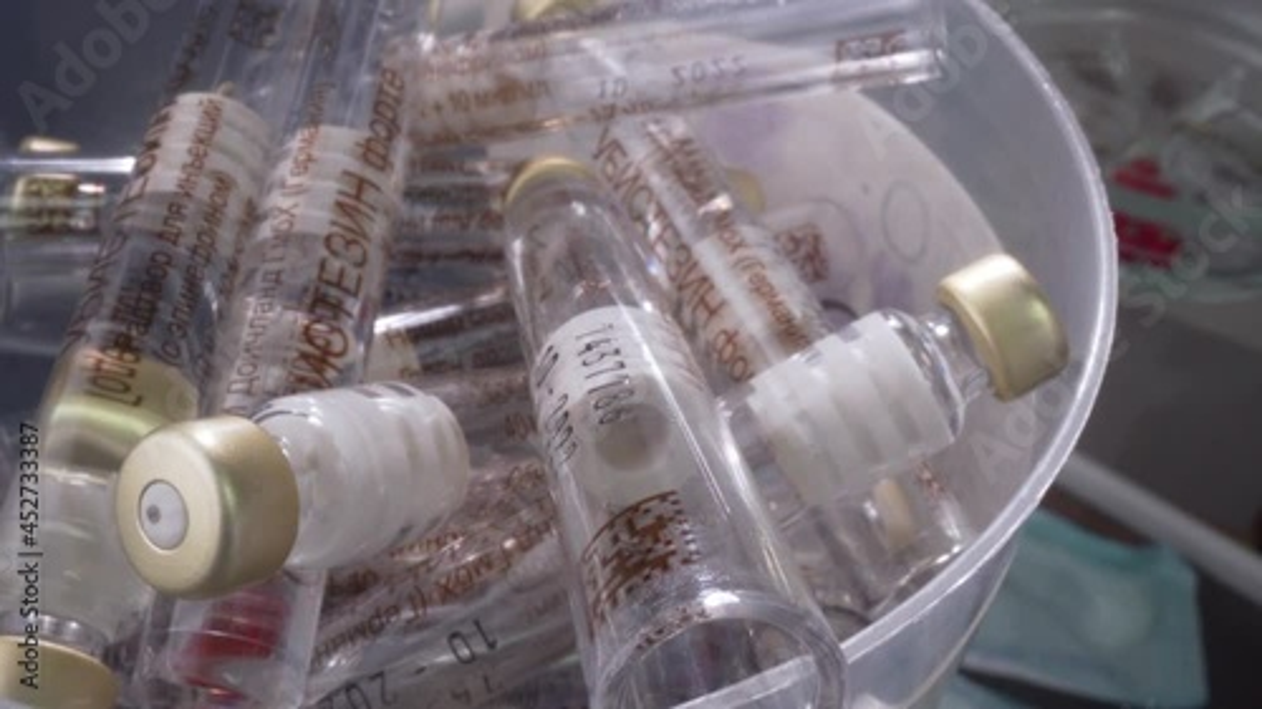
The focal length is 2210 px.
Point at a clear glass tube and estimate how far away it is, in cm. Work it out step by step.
Location: (773, 435)
Edges: (324, 621), (1051, 369)
Size in the image = √((1051 - 324)² + (621 - 369)²) = 769 px
Actual size ≈ 3.9 cm
Distance from the camera = focal length × actual size / size in the image = 2210 × 3.9 / 769 = 11.2 cm
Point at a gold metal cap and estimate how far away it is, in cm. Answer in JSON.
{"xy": [208, 508], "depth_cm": 9.2}
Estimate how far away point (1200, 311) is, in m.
0.157
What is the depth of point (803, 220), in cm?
13.3
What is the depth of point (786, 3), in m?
0.124
